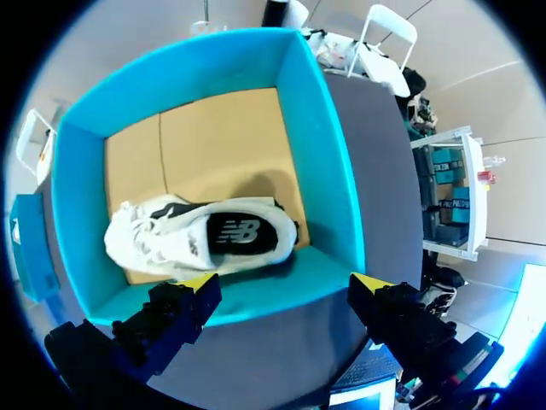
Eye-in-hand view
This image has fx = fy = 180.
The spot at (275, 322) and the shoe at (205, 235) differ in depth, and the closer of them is the shoe at (205, 235).
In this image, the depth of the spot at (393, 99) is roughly 34.0 cm.
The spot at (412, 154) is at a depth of 35.4 cm.
